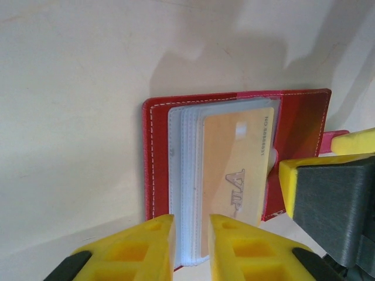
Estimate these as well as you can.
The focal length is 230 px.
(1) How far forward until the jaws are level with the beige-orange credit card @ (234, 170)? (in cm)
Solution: 3.9 centimeters
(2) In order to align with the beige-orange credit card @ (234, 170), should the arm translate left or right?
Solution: right
